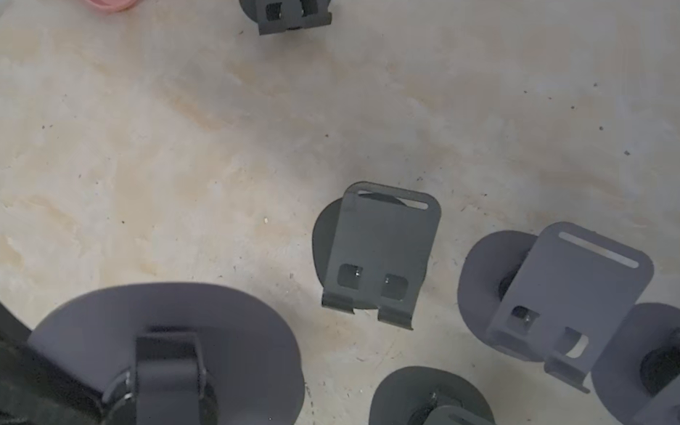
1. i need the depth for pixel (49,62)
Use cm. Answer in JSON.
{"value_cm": 39.3}
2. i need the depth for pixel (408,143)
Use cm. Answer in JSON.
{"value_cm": 41.6}
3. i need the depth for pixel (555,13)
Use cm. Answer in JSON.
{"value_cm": 44.3}
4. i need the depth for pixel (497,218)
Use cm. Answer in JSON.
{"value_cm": 41.3}
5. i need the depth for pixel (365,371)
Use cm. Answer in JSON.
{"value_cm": 38.5}
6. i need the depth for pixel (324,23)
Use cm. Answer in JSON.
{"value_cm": 40.5}
